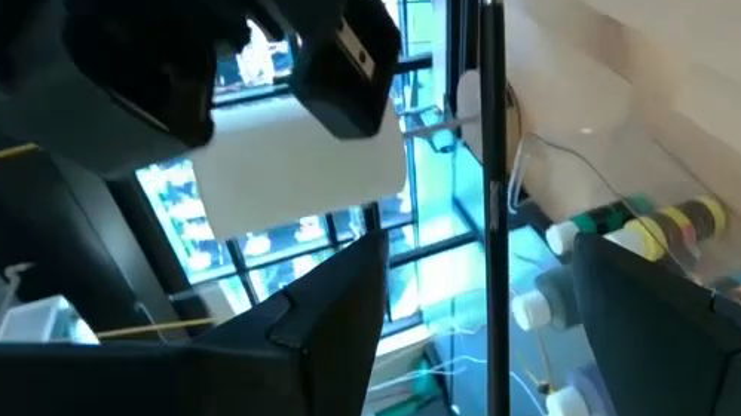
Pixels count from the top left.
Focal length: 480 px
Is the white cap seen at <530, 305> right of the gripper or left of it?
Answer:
right
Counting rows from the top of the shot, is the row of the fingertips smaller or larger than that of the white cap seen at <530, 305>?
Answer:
smaller
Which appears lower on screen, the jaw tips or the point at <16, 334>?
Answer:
the point at <16, 334>
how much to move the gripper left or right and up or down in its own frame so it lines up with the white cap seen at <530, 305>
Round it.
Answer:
0.07 m right / 0.18 m down
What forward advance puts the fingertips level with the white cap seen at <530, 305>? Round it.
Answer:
approx. 0.23 m
